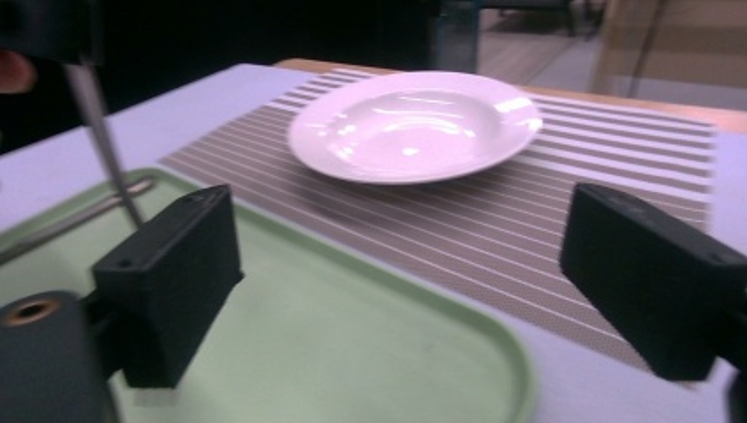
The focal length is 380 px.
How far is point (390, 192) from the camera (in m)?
0.305
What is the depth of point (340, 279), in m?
0.234
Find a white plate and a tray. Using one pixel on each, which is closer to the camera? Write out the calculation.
White plate: pixel (416, 127), depth: about 37.6 cm
Tray: pixel (339, 344), depth: about 19.9 cm
Depths: 19.9 < 37.6
Closer to the camera: tray
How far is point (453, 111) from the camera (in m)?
0.375
